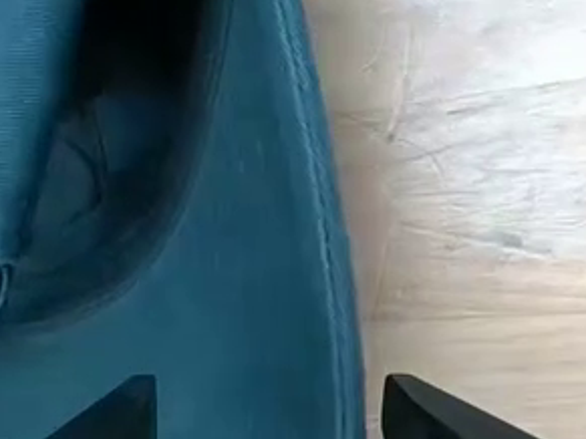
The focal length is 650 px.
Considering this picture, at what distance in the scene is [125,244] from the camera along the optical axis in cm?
15.1

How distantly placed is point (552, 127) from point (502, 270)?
0.03m

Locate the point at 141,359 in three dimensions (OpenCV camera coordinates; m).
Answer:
(-0.036, 0.033, 0.149)

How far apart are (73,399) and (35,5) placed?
0.311ft

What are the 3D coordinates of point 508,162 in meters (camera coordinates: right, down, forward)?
(0.045, -0.012, 0.146)

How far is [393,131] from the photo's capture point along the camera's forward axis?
6.05 inches

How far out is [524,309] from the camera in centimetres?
14.3

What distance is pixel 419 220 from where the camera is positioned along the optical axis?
0.15m

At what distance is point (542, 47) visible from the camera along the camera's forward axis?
0.15 metres

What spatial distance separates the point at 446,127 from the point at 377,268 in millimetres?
34

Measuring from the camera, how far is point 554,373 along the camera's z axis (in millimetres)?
140

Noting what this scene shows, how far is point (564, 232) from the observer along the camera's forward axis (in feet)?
0.47

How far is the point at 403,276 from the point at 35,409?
0.316ft

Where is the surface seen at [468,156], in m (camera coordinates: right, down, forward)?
(0.037, -0.013, 0.149)

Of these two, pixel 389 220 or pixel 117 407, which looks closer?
pixel 117 407

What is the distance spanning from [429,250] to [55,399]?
0.10m

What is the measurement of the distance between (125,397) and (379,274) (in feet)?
0.25

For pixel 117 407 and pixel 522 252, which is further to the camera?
pixel 522 252

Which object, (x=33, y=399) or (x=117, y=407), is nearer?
(x=117, y=407)

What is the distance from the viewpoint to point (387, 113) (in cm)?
15.5

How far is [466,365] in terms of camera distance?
0.14 metres
